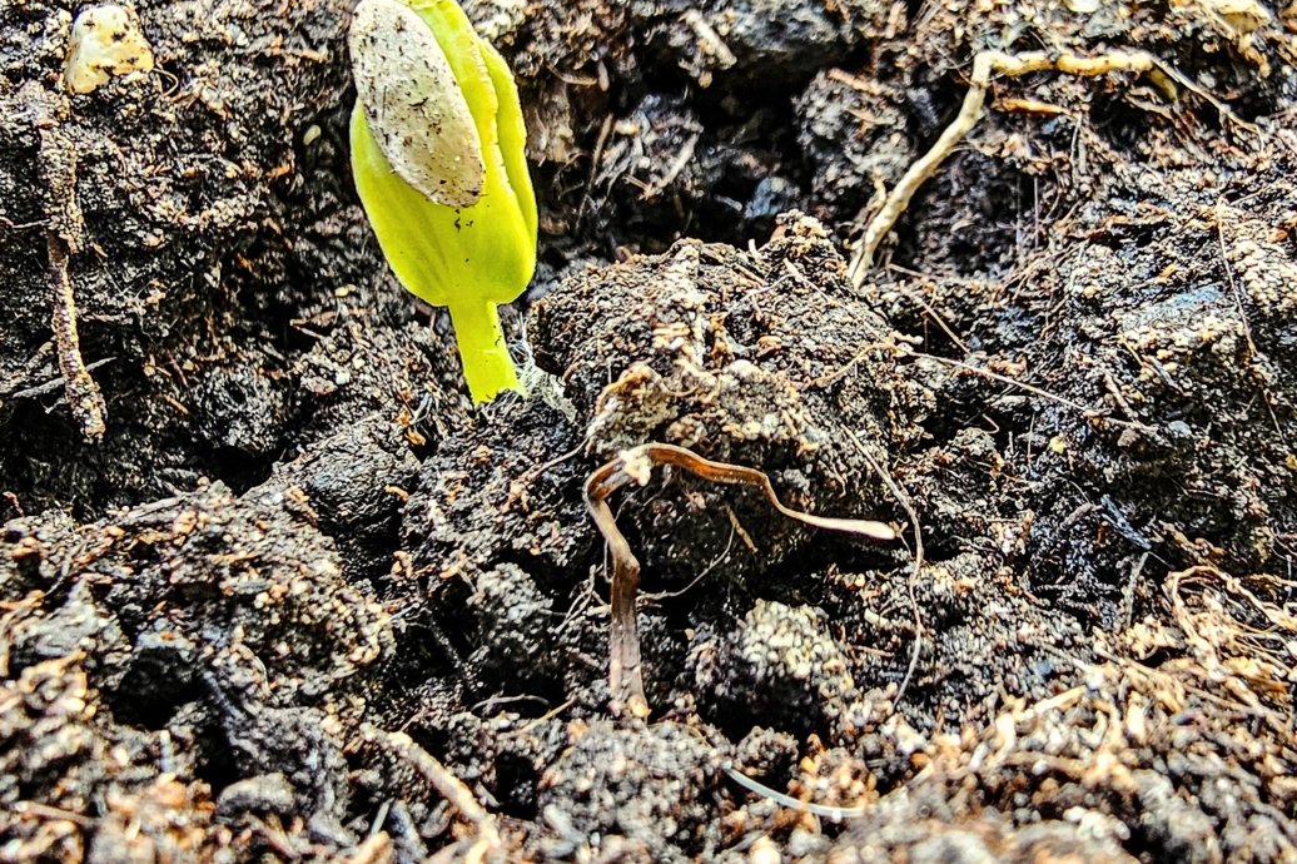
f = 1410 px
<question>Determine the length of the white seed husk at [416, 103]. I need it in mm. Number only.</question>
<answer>13</answer>
